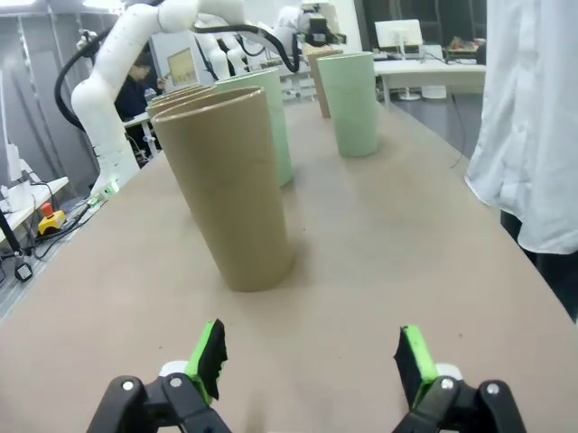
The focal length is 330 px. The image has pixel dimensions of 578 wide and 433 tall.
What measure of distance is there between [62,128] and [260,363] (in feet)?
15.207

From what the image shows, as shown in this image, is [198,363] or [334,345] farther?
[334,345]

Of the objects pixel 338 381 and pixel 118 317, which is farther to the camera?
pixel 118 317

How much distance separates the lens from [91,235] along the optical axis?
0.459m

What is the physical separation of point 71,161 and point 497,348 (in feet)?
15.589

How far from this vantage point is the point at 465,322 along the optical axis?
20.3cm

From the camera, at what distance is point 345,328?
8.89 inches

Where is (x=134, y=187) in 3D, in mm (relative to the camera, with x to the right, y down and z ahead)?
(-321, -82, 618)

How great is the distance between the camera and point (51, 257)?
2.434ft

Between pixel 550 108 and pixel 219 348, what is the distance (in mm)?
445

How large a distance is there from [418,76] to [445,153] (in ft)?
4.859

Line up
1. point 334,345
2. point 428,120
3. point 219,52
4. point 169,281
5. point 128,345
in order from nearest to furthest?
1. point 334,345
2. point 128,345
3. point 169,281
4. point 219,52
5. point 428,120

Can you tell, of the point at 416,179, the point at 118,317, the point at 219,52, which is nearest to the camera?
the point at 118,317

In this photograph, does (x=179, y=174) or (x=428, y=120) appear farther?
(x=428, y=120)

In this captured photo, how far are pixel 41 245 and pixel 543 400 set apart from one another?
45.52 inches

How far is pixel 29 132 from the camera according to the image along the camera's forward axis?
286.2cm

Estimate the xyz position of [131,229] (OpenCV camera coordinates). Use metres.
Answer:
(-0.233, 0.005, 0.443)

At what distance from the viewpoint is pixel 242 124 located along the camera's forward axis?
8.03 inches

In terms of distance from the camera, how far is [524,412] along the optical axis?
13.1 cm

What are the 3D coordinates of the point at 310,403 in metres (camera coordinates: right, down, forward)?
(0.013, 0.109, 0.178)

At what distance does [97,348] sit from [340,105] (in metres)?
0.448

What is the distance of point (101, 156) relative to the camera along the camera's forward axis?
32.55 inches

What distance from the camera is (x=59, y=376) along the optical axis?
0.217m
